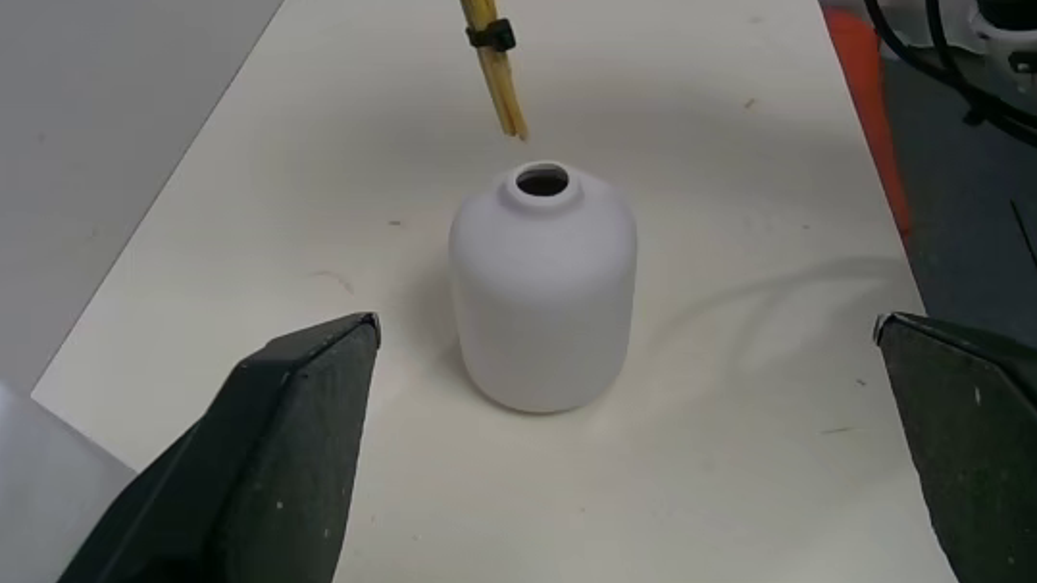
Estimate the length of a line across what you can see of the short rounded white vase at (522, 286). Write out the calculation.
Real span ~ 6.4 cm
Opposite edges: (453, 286), (633, 286)
Span in pixels = 633 - 453 = 180 px
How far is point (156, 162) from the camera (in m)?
0.396
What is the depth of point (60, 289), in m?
0.336
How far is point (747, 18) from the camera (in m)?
0.494
